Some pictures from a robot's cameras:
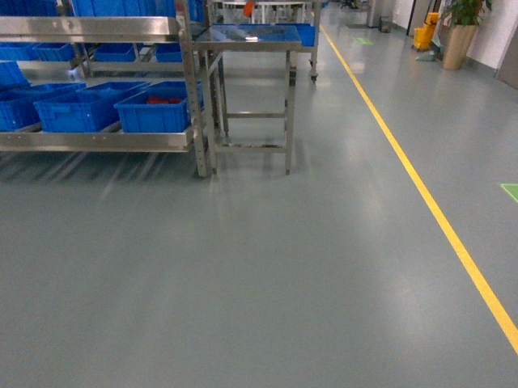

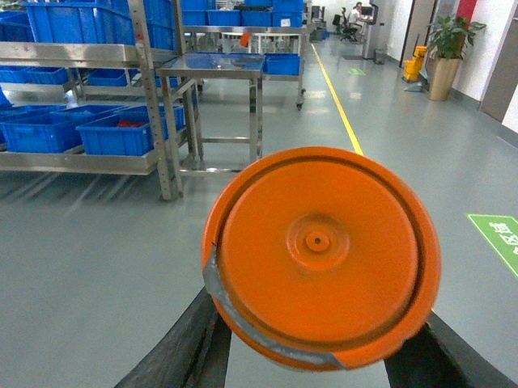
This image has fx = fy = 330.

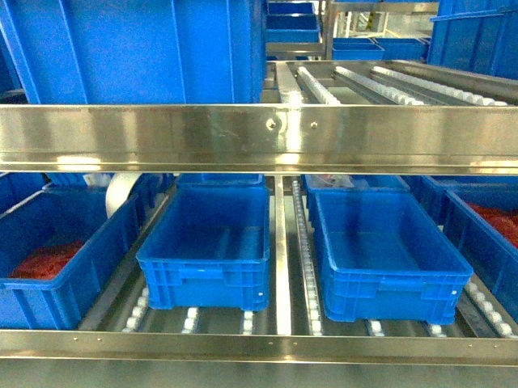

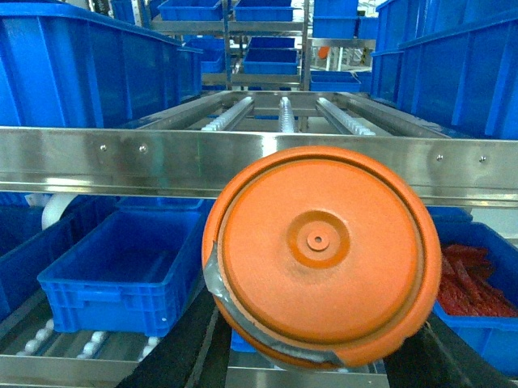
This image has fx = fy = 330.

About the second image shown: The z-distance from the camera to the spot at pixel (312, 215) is 68 mm.
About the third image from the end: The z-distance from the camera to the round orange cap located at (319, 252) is 67 mm.
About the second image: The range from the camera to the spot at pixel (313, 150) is 70 mm.
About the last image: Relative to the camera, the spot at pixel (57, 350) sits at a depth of 795 mm.
